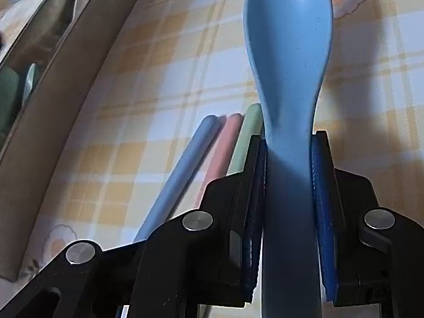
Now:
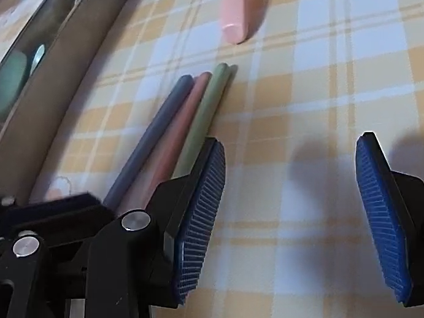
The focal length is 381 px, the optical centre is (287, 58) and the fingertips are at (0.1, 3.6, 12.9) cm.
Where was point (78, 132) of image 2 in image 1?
[80, 172]
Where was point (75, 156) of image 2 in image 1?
[79, 202]
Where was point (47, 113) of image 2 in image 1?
[42, 147]
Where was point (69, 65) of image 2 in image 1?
[67, 90]
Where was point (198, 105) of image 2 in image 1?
[232, 153]
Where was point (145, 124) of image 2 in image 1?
[165, 172]
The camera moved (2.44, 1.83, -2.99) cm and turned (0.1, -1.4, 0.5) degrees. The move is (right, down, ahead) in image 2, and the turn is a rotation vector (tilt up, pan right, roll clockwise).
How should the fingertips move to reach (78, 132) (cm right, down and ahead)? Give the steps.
In image 1: (80, 172)
Lens distortion: too large to triangulate
Depth by eye ~ 22.1 cm
Right of the camera ~ -13.8 cm
Down from the camera ~ 4.9 cm
From the fingertips = (right, down, depth) - fingertips = (-13.8, 4.9, 22.1) - (0.1, 3.6, 12.9) = (-13.9, 1.3, 9.2) cm
Between the fingers? no
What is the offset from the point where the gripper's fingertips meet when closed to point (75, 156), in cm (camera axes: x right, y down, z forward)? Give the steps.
In image 1: (79, 202)
Lens distortion: too large to triangulate
Depth by eye ~ 20.6 cm
Right of the camera ~ -13.2 cm
Down from the camera ~ 6.2 cm
From the fingertips = (right, down, depth) - fingertips = (-13.2, 6.2, 20.6) - (0.1, 3.6, 12.9) = (-13.3, 2.6, 7.7) cm
Between the fingers? no
